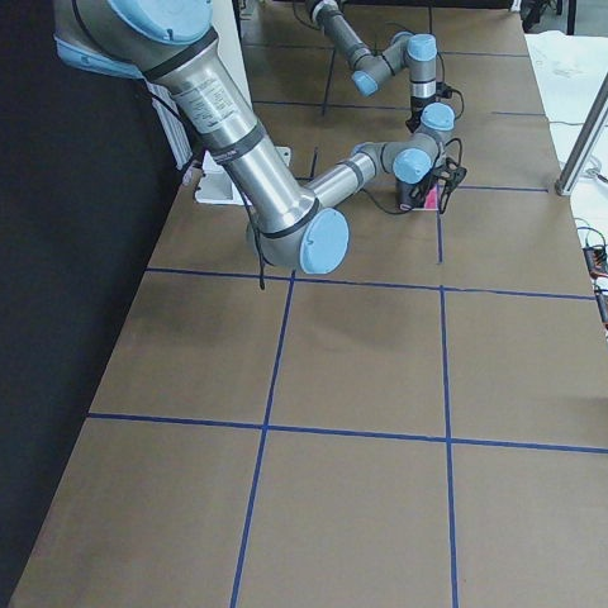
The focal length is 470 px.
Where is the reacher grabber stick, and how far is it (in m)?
(593, 166), 1.649 m
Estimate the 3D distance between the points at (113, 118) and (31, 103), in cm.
32.3
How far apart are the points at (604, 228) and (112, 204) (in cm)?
146.3
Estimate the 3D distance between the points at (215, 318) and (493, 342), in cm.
69.4
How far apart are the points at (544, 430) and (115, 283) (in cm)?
116.3
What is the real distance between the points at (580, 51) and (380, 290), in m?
1.724
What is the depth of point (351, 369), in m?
1.101
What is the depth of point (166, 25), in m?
0.549
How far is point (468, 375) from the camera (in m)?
1.093
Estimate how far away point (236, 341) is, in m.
1.144
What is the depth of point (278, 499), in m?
0.936
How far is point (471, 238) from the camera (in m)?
1.335
